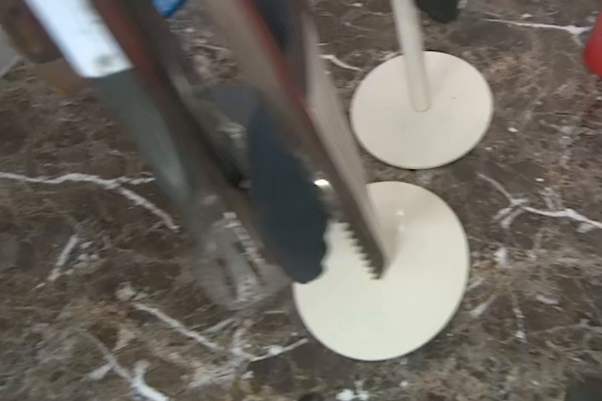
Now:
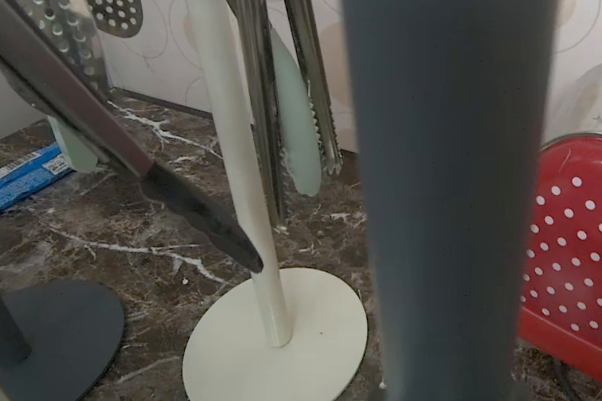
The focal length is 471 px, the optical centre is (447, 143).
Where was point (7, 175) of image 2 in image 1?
hidden
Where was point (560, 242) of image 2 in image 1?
out of view
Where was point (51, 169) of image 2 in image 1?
out of view
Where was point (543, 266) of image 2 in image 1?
out of view
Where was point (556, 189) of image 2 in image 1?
out of view
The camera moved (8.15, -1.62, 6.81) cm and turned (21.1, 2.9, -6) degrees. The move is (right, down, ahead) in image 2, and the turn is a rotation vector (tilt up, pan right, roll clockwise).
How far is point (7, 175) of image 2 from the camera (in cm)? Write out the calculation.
Match in image 1: hidden, so can't triangulate
Estimated depth ≈ 50.0 cm
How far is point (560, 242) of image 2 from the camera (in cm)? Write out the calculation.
Match in image 1: out of view, so can't triangulate
Estimated depth ≈ 33.1 cm
